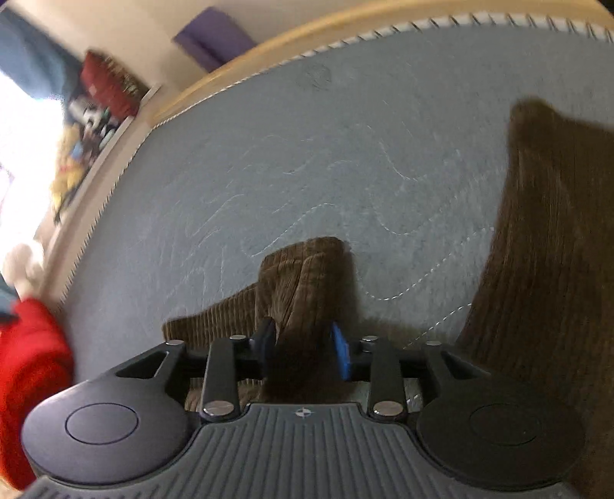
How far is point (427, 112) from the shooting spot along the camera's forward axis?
0.925 feet

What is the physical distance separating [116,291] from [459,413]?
2.207ft

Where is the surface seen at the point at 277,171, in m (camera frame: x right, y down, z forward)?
(-0.042, -0.123, 0.382)

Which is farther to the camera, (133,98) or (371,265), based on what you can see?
(133,98)

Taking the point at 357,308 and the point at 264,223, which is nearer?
the point at 357,308

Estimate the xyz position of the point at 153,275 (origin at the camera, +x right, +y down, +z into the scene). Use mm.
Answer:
(-274, 24, 461)

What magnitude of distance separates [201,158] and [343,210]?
1.388ft

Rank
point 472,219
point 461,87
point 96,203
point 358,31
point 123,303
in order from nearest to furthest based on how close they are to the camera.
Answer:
1. point 472,219
2. point 461,87
3. point 358,31
4. point 123,303
5. point 96,203

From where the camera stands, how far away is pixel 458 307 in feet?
0.605

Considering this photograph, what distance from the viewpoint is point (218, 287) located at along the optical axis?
0.344 metres

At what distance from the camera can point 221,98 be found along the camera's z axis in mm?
705

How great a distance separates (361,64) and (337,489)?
0.524 metres

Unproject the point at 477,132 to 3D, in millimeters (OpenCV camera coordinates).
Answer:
(172, -131, 233)

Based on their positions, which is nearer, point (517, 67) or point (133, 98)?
point (517, 67)

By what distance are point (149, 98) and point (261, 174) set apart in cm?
106.8

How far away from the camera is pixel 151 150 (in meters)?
0.900

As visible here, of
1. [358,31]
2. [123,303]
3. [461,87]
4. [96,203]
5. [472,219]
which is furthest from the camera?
[96,203]

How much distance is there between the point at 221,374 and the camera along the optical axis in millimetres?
73

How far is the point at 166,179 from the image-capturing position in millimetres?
643

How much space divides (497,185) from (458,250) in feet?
0.238

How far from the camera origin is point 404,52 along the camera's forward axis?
1.149 feet

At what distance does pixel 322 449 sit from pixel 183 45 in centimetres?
114.9

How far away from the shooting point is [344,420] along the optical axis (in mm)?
55
